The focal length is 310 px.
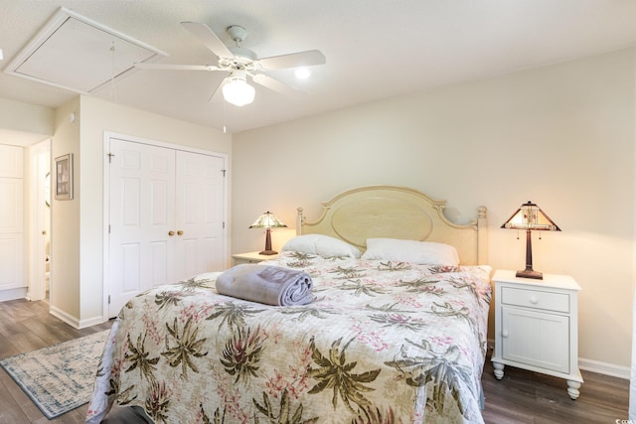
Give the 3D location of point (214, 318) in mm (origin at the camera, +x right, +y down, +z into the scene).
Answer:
(-480, 492, 1450)

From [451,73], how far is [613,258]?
73.8 inches

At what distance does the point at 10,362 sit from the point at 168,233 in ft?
5.97

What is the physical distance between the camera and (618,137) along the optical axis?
7.48 feet

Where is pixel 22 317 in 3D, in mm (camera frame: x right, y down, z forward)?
(-3313, 1180, 3514)

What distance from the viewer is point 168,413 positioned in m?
1.52

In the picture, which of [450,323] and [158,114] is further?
[158,114]

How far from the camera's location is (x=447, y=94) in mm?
2951

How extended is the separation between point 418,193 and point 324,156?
1.25 metres

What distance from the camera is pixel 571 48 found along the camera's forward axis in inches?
89.6

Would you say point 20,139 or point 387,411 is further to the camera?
point 20,139

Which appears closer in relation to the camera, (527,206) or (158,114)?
(527,206)

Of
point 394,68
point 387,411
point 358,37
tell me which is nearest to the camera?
point 387,411

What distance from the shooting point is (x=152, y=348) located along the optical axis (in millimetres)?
1615

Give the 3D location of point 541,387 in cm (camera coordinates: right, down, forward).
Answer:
(151, 119, 212)

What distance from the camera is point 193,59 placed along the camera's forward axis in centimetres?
241

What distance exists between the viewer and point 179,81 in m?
2.85

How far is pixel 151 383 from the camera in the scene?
1603 millimetres

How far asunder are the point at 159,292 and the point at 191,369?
52 centimetres

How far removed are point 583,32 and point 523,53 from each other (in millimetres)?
350

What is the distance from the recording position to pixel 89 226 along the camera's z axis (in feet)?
10.6

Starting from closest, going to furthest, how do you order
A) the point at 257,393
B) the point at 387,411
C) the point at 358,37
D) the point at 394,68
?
the point at 387,411, the point at 257,393, the point at 358,37, the point at 394,68

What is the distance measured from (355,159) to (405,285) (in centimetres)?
185
